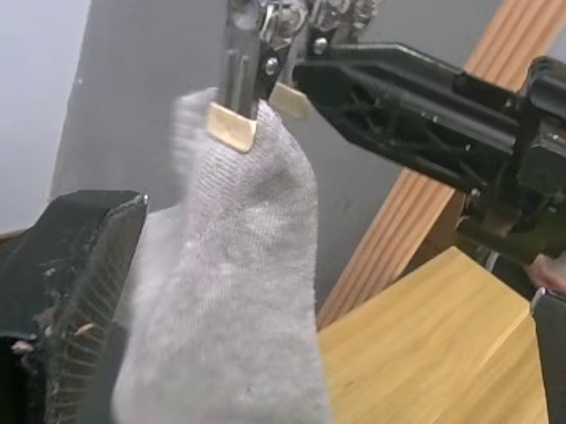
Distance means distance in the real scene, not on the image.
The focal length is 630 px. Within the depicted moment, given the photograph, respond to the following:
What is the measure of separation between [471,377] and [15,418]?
0.412 m

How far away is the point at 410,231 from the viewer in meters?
0.573

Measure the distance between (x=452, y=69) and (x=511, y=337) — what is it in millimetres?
338

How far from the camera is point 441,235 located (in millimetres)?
578

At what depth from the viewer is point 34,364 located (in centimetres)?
6.3

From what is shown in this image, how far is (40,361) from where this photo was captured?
0.063 meters

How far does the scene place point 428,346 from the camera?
17.98 inches

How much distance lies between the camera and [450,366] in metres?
0.441

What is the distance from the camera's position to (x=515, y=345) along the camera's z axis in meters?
0.463

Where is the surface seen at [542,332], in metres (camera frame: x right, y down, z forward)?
(0.044, 0.020, 0.102)

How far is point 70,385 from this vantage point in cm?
7.1

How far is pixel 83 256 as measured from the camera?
75mm

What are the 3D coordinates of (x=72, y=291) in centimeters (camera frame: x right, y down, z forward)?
(-2.3, 0.9, 6.9)

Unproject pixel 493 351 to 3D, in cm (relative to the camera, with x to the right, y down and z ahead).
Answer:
(15.6, 10.4, 45.5)
